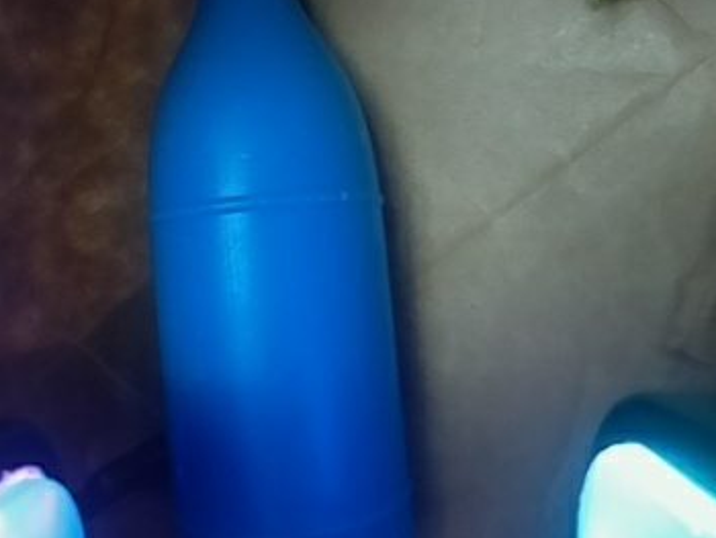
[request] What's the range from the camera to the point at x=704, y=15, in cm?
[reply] Looks like 8.1 centimeters.
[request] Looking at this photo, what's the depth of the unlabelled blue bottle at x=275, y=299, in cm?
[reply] About 8.7 centimeters from the camera.
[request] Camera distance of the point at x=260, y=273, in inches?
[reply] It's about 3.4 inches away.
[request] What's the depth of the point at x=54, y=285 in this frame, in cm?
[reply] The depth is 10.3 centimeters.
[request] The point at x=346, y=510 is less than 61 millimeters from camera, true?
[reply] No.
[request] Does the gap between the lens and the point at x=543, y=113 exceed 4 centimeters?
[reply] Yes.
